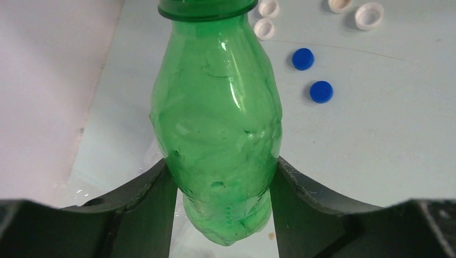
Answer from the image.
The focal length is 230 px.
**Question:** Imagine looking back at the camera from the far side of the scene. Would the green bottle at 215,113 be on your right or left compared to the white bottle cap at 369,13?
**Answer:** right

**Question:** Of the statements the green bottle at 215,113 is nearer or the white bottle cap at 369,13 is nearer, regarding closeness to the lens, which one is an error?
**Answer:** the white bottle cap is nearer

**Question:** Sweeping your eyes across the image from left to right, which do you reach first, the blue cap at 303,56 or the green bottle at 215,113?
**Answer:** the green bottle

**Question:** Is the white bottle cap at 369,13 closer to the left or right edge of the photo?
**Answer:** right

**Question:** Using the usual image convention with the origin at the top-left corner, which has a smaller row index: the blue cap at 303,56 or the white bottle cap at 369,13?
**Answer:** the white bottle cap

